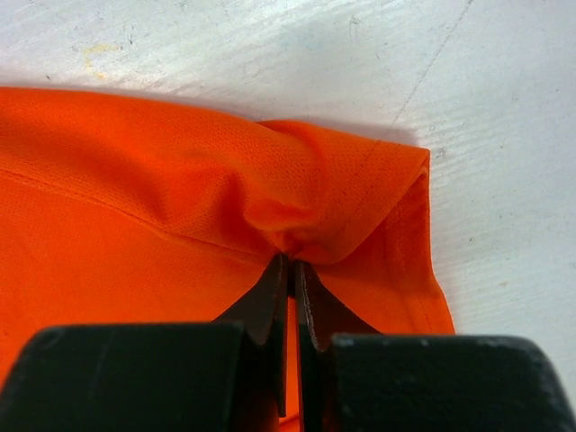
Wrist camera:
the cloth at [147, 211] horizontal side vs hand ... left
